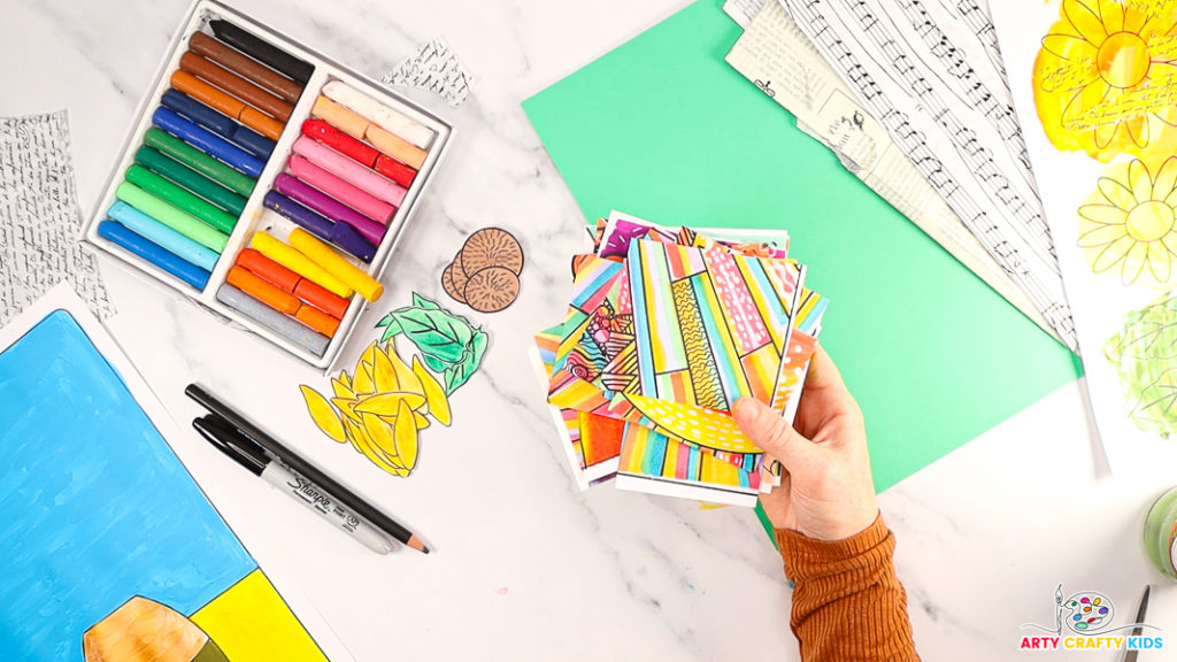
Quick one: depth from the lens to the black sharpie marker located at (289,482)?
Roughly 35cm from the viewpoint.

